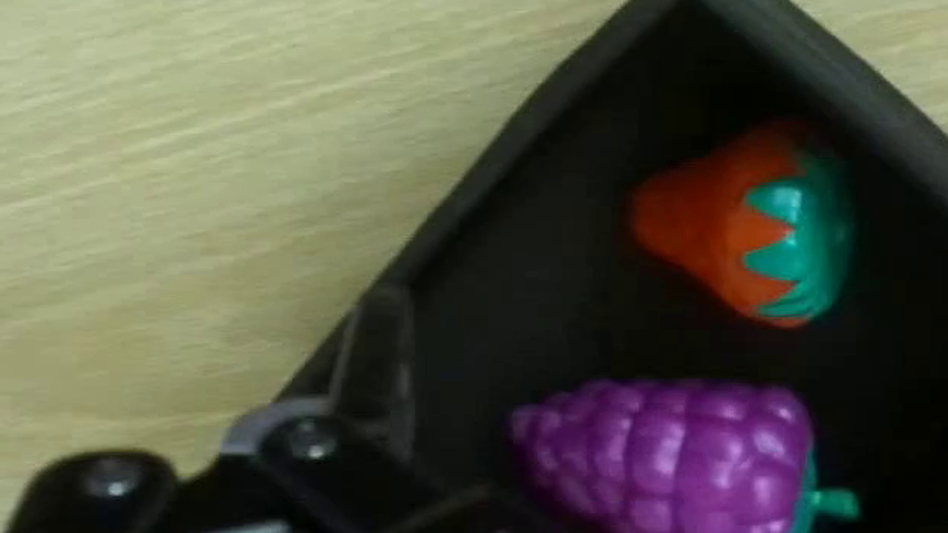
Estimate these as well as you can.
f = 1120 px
would the strawberry be more than 0.91 inches across
True or false?
true

Roughly how far is the box at [864, 114] from the strawberry at [735, 227] in the actual scene? Use a full sentence.
A straight line from the box to the strawberry would be 1.5 inches long.

